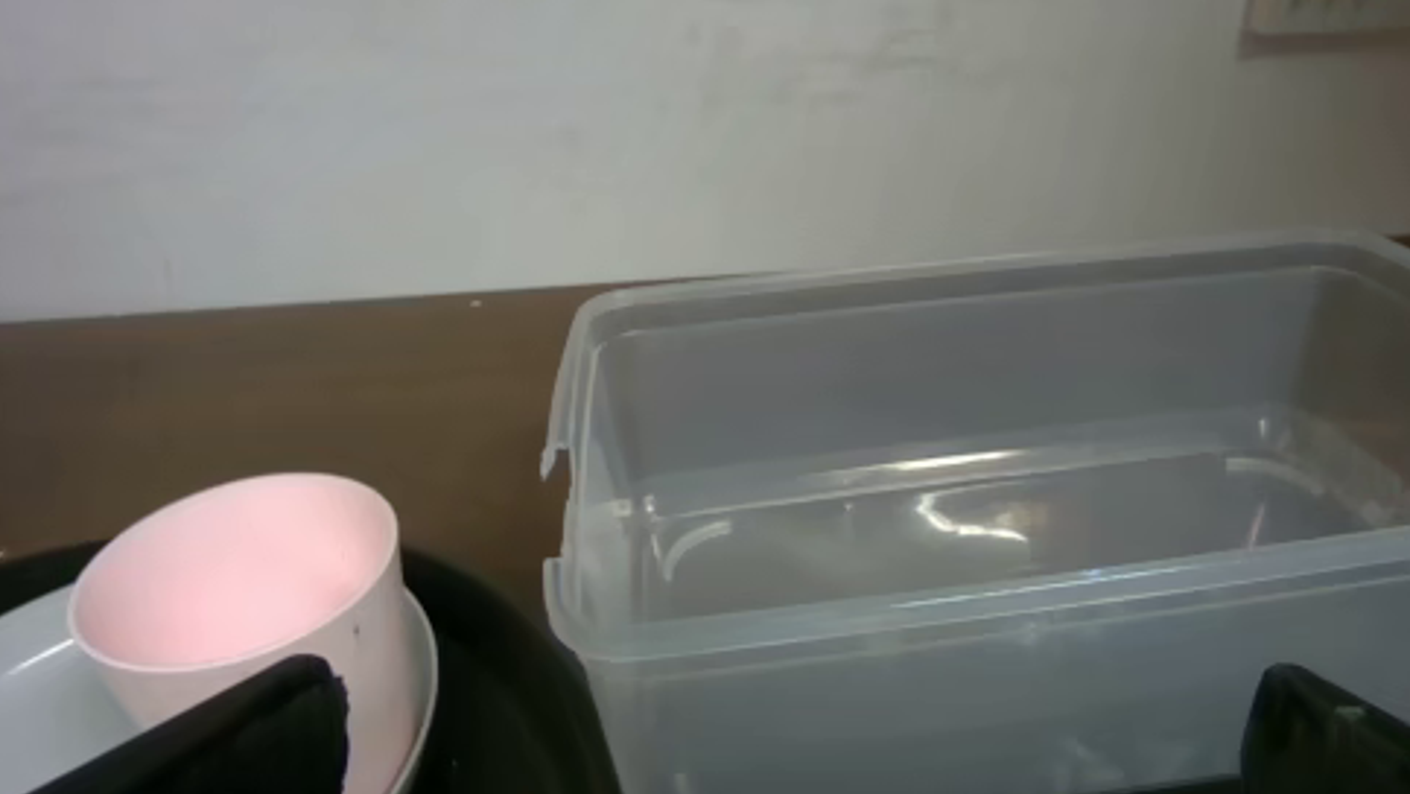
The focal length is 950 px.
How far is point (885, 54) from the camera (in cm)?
57.8
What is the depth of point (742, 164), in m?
0.605
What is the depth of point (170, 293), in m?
0.610
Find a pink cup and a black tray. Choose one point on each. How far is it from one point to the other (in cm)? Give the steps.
Pink cup: at (249, 579), depth ≈ 27.3 cm
Black tray: at (515, 754), depth ≈ 29.3 cm
Difference across the image ≈ 9.2 cm
Depth difference = 29.3 - 27.3 = 2.0 cm
Straight-line distance = √(difference across the image² + depth difference²) = √(9.2² + 2.0²) = 9.4 cm
